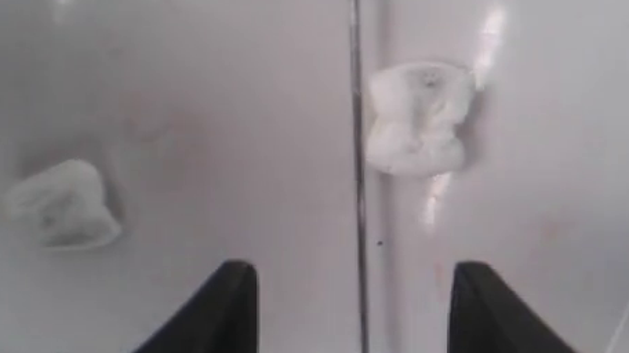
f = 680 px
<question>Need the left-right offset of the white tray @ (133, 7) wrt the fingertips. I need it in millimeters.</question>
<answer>left: 58 mm</answer>
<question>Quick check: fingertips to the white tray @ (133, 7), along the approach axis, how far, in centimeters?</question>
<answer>7.8 cm</answer>
